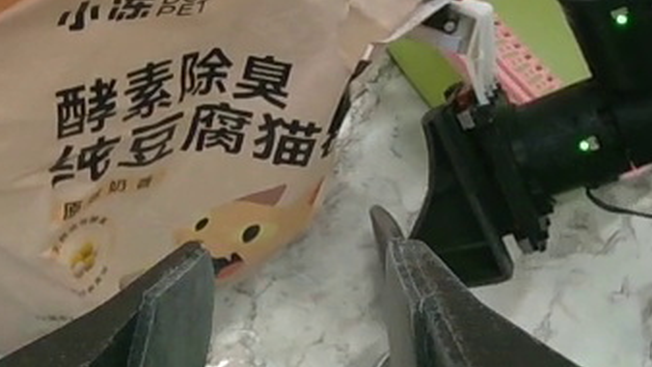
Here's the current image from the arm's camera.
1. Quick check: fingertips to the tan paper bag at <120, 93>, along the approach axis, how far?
~4.5 in.
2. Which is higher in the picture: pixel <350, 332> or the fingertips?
The fingertips.
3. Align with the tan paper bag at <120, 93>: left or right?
Left.
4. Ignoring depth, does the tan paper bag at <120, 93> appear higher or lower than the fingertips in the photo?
Higher.
